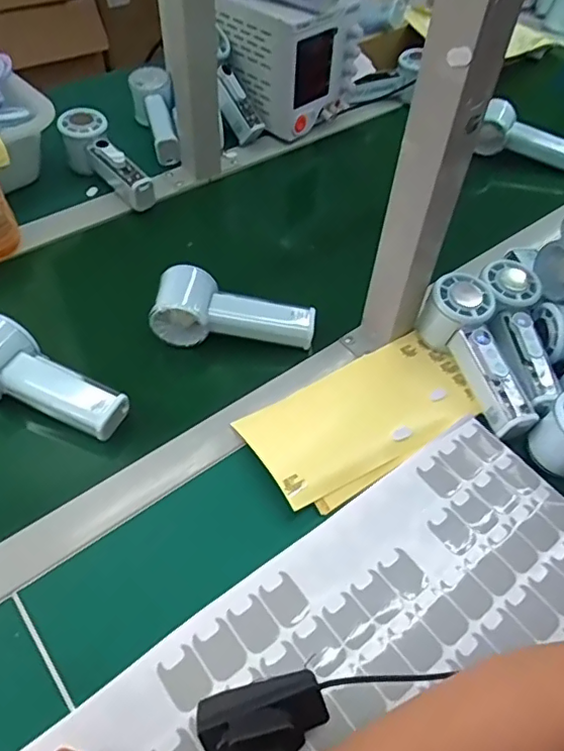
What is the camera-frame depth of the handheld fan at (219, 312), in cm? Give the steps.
Edge pixels: (156, 296), (310, 348)
True span parallel to the image plane ~ 15.3 cm
Span in the image = sqrt((310 - 156)**2 + (348 - 296)**2) = 163 px
Focal length ~ 570 px
Distance from the camera = focal length * true span / span in the image = 570 * 15.3 / 163 = 53.5 cm
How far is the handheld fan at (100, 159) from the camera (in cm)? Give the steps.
Edge pixels: (64, 111), (140, 212)
True span parallel to the image plane ~ 15.1 cm
Span in the image = sqrt((140 - 64)**2 + (212 - 111)**2) = 126 px
Distance from the camera = focal length * true span / span in the image = 570 * 15.1 / 126 = 68.3 cm
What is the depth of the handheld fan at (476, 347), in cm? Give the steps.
Edge pixels: (442, 276), (503, 439)
True span parallel to the image plane ~ 15.9 cm
Span in the image = sqrt((503 - 442)**2 + (439 - 276)**2) = 174 px
Distance from the camera = focal length * true span / span in the image = 570 * 15.9 / 174 = 52.1 cm
